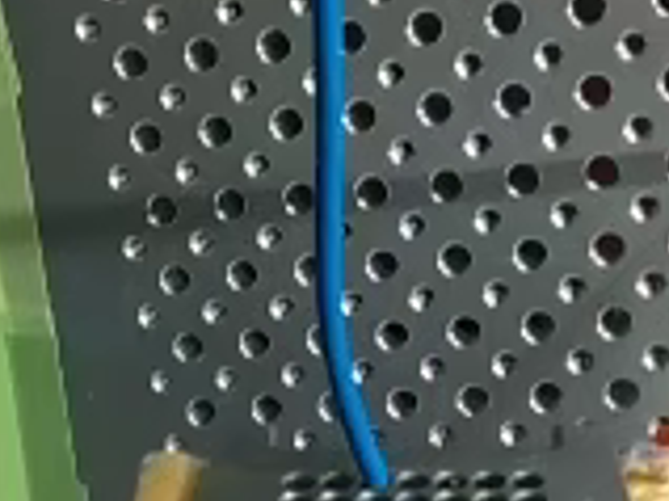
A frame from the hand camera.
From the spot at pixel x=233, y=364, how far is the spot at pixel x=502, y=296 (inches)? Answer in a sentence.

The straight-line distance between the spot at pixel x=233, y=364 and the spot at pixel x=502, y=296 is 3.1in.

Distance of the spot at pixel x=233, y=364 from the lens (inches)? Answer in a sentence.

From the look of it, the spot at pixel x=233, y=364 is 14.1in from the camera.

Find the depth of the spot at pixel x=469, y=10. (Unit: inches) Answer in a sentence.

The range from the camera to the spot at pixel x=469, y=10 is 12.3in.

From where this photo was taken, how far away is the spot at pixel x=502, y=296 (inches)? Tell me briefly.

The spot at pixel x=502, y=296 sits 13.2in from the camera.

